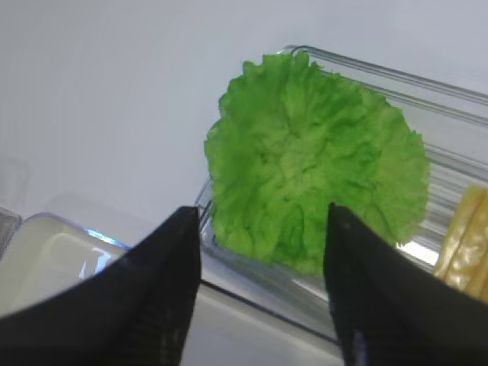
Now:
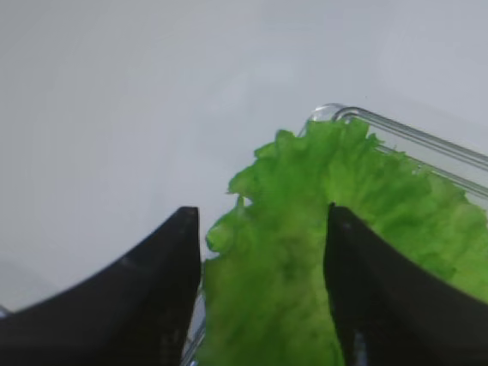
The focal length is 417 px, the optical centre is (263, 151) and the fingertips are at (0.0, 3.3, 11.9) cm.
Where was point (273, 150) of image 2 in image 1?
[244, 77]
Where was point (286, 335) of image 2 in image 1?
[265, 199]
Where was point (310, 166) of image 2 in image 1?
[270, 86]
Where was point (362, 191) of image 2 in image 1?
[311, 103]
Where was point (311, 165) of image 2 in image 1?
[271, 85]
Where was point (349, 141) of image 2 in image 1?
[297, 68]
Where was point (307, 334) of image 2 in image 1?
[281, 199]
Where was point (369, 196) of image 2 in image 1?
[317, 106]
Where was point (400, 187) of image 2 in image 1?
[339, 98]
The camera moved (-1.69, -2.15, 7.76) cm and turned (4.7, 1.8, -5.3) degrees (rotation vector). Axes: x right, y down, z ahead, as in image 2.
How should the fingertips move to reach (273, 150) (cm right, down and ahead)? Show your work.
Same point in image 1: (244, 77)
Lens distortion: small
Corrected for the turn = (244, 77) rotated by (-4.7, -1.8, 5.3) degrees = (236, 110)
Parallax in y = 110 − 150 = -40 px
Pixels from centre = 110 − 151 = -41 px
Depth = (focal length × move down − pixels from centre × move ahead) / parallax = (417 × (-2.15) − (-41) × 7.76) / (-40) = (-896.55 − (-318.16)) / (-40) = -578.39 / (-40) = 14.5 cm
Right of the camera = (x − centre x) × depth / focal length = (273 − 263) × 14.5 / 417 = 0.3 cm
Down from the camera = (y − centre y) × depth / focal length = (150 − 151) × 14.5 / 417 = 0.0 cm
Offset = (right, down, depth) − fingertips = (0.3, 0.0, 14.5) − (0.0, 3.3, 11.9) = (0.3, -3.3, 2.6) cm
Between the fingers? no
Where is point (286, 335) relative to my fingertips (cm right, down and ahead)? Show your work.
Same point in image 1: (265, 199)
Lens distortion: small
Corrected for the turn = (265, 199) rotated by (-4.7, -1.8, 5.3) degrees = (246, 233)
Parallax in y = 233 − 335 = -102 px
Pixels from centre = 233 − 151 = 82 px
Depth = (focal length × move down − pixels from centre × move ahead) / parallax = (417 × (-2.15) − 82 × 7.76) / (-102) = (-896.55 − 636.32) / (-102) = -1532.87 / (-102) = 15.0 cm
Right of the camera = (x − centre x) × depth / focal length = (286 − 263) × 15.0 / 417 = 0.8 cm
Down from the camera = (y − centre y) × depth / focal length = (335 − 151) × 15.0 / 417 = 6.6 cm
Offset = (right, down, depth) − fingertips = (0.8, 6.6, 15.0) − (0.0, 3.3, 11.9) = (0.8, 3.3, 3.1) cm
Between the fingers? no
